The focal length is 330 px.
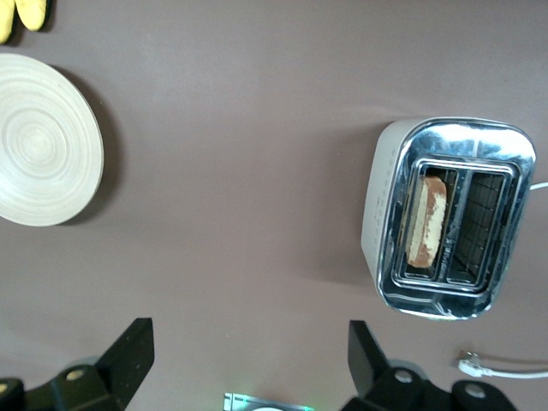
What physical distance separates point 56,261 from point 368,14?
74.5 cm

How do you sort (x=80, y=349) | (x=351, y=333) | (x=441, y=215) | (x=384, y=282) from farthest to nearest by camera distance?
1. (x=80, y=349)
2. (x=384, y=282)
3. (x=441, y=215)
4. (x=351, y=333)

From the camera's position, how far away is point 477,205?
0.423m

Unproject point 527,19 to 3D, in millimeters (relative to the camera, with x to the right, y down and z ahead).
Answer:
(369, -276, 485)

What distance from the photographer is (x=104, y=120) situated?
59.5cm

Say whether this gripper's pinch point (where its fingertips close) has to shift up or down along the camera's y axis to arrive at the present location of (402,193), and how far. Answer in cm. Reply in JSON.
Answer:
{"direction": "up", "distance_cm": 7.5}

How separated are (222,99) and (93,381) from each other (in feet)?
1.700

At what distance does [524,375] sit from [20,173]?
1.021 meters

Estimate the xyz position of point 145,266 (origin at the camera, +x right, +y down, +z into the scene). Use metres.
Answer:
(-0.261, 0.119, 0.658)

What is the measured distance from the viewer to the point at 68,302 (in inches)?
27.64

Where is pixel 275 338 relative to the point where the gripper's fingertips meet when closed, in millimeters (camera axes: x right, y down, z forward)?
(9, 205, 499)

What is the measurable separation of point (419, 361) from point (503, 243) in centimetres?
35.9

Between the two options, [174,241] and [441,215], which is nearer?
[441,215]

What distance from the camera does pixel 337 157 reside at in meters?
0.563

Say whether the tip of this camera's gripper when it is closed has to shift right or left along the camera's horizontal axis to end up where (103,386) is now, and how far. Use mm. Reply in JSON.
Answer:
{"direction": "left", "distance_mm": 45}

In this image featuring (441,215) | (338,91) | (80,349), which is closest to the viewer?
(441,215)

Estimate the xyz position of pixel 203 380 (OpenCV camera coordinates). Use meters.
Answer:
(-0.157, 0.374, 0.709)

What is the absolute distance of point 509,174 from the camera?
0.369 m

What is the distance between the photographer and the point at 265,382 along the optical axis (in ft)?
2.272

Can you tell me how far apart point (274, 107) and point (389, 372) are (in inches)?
19.73

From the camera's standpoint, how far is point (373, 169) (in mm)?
520

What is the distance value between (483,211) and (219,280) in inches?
18.07

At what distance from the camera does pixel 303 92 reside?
0.545 metres

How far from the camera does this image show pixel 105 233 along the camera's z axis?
65.0 cm

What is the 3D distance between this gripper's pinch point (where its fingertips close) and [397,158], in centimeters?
29.4

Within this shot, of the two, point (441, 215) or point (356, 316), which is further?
point (356, 316)

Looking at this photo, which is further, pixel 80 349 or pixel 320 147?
pixel 80 349
